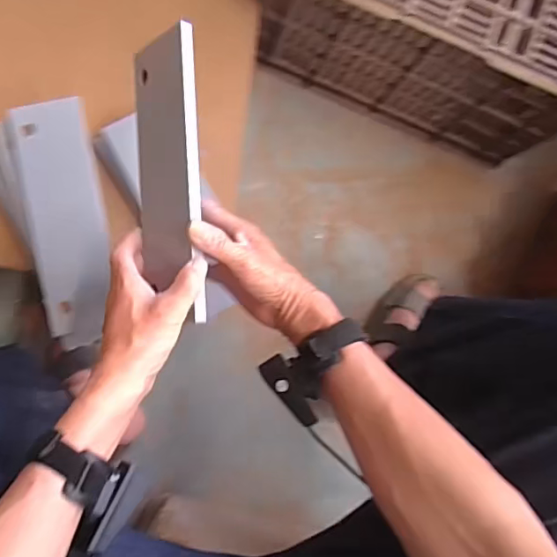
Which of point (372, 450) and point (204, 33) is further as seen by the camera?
point (204, 33)

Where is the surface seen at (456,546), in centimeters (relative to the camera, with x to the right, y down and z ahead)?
(11.6, 17.8, 37.3)

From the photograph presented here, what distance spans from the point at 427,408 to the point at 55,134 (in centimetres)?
47.9

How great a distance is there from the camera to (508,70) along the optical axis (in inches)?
26.39

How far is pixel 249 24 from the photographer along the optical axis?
68.1cm

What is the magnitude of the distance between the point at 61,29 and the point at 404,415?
632mm

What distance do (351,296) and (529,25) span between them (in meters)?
0.422

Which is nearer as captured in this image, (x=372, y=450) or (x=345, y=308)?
(x=372, y=450)

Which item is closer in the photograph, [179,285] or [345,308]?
[179,285]

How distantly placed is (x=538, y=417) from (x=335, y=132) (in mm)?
518

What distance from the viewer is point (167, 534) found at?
0.607 metres

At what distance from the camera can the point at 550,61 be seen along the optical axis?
2.207ft

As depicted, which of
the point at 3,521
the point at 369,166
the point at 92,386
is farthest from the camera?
the point at 369,166

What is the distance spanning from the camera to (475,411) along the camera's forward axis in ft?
1.842

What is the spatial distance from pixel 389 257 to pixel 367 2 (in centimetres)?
38.2

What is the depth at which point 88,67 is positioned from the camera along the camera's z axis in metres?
0.695

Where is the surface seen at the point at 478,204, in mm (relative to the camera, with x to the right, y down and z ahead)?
(315, -120, 899)

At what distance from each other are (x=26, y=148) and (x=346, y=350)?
0.418 metres

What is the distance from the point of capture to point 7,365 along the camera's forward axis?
557mm

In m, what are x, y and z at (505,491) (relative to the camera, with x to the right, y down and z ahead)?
(0.151, 0.144, 0.385)

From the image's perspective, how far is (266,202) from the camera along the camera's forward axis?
0.835 metres

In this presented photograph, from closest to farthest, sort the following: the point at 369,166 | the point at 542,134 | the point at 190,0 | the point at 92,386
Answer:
1. the point at 92,386
2. the point at 190,0
3. the point at 542,134
4. the point at 369,166

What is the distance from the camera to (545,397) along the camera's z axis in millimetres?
508
